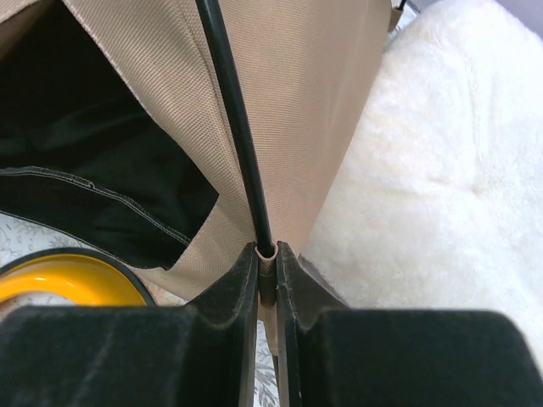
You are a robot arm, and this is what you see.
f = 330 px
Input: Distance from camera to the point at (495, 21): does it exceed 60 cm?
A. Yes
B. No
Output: B
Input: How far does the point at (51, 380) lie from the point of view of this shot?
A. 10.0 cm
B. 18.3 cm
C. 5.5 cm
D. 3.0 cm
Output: D
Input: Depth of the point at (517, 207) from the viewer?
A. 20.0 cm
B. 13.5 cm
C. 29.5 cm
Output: C
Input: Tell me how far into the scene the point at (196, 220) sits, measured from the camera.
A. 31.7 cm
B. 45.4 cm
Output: A
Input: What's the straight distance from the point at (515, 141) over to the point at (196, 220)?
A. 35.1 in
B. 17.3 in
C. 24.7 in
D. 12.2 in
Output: D
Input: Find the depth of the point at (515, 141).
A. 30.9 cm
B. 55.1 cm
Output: A
